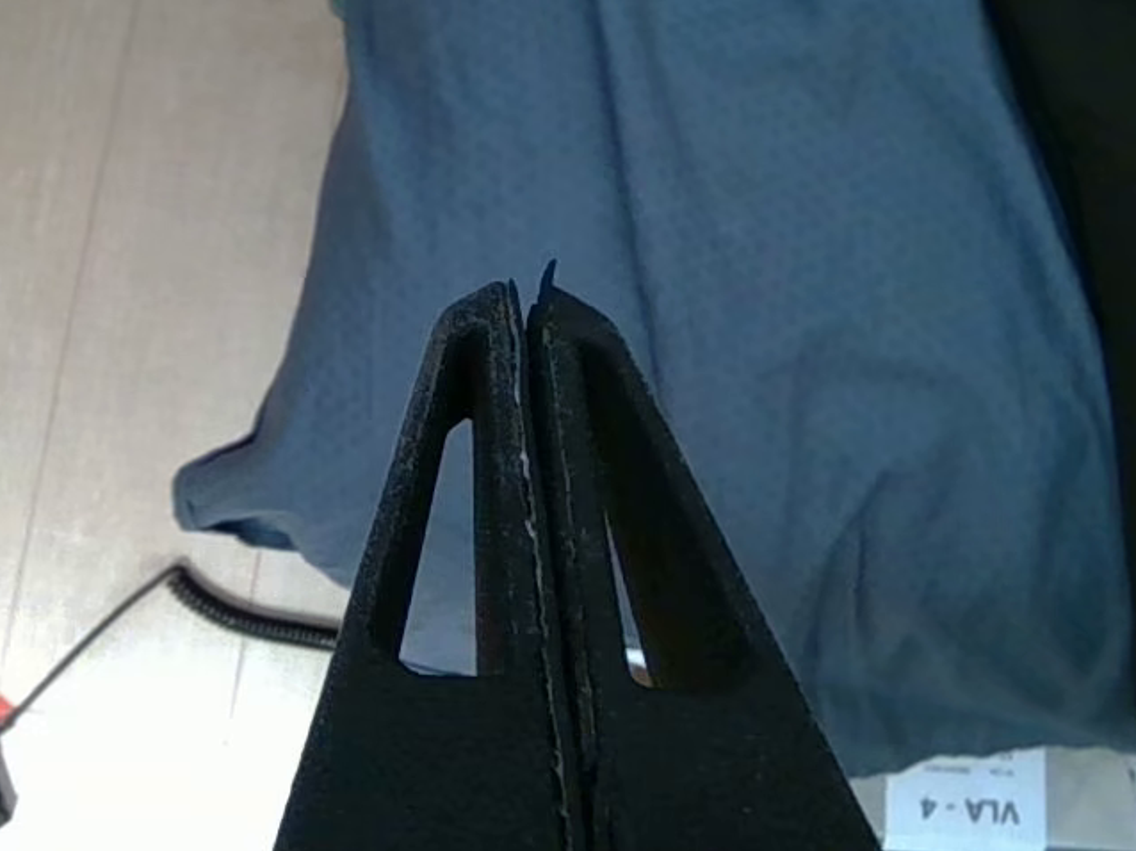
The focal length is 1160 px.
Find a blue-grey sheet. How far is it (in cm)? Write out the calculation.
Pixel: (682, 97)
Endpoints: (333, 151), (1106, 404)
Apparent size = sqrt((1106 - 333)^2 + (404 - 151)^2) = 813 px
Real size ≈ 34.0 cm
Depth = focal length * real size / apparent size = 1160 * 34.0 / 813 = 48.5 cm
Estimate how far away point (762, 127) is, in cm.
45.3
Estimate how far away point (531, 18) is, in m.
0.473
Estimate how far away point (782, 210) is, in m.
0.449
